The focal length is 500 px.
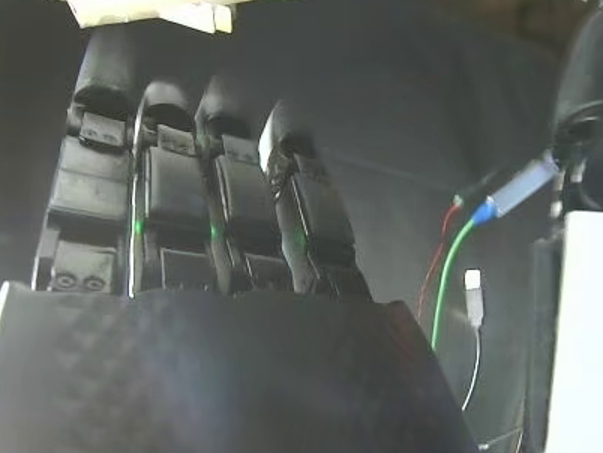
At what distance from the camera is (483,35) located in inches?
32.50

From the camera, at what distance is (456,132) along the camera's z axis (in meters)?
0.819

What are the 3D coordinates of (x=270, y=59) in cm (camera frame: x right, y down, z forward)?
(-4.2, -23.8, 75.3)

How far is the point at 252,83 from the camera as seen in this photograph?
2.448 feet

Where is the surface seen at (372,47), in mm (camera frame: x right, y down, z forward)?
(111, -273, 789)

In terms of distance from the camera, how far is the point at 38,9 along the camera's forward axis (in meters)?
0.659

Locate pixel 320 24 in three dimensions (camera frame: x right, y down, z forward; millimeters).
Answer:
(30, -295, 769)

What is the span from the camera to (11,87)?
25.71 inches

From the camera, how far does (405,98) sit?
800mm

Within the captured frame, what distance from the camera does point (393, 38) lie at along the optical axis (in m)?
0.796

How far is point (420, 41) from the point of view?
2.641 ft

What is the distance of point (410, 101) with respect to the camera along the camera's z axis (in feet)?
2.632
